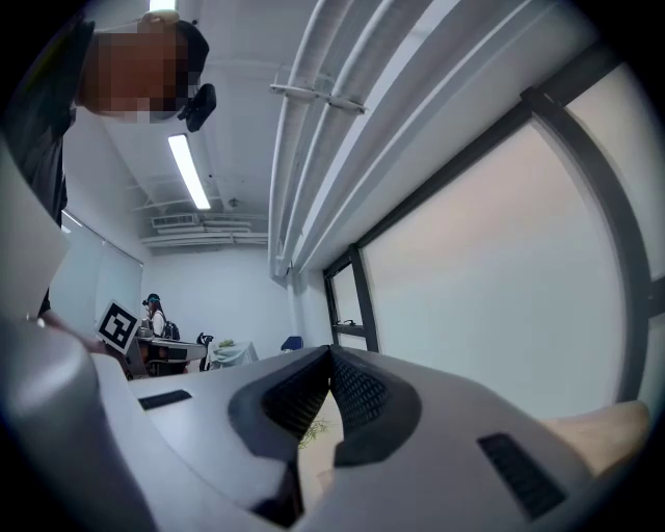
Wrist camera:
Of the point at x=407, y=238 and the point at x=259, y=258, which one is farther from the camera? Farther: the point at x=259, y=258
depth from camera for the point at x=393, y=337
(Unit: cm) It's 114.5 cm away.
Tell me how much more distant the point at x=273, y=214 is than the point at x=436, y=171. (Unit: cm) About 52.1 cm.
